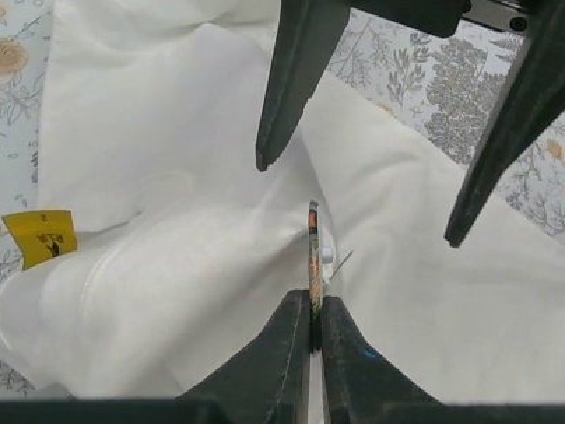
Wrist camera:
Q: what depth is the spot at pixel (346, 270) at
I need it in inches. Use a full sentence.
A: The distance between the lens and the spot at pixel (346, 270) is 16.0 inches.
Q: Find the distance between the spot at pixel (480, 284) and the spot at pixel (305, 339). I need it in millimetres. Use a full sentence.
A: A straight line from the spot at pixel (480, 284) to the spot at pixel (305, 339) would be 365 millimetres long.
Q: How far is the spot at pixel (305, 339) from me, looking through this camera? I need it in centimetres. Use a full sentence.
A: The camera sees the spot at pixel (305, 339) at a depth of 11.2 centimetres.
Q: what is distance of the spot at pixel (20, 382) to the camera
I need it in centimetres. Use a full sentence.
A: From the lens, the spot at pixel (20, 382) is about 31.9 centimetres away.
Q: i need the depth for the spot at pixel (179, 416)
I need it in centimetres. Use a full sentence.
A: The z-distance from the camera to the spot at pixel (179, 416) is 3.3 centimetres.
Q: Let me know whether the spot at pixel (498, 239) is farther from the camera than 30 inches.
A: No
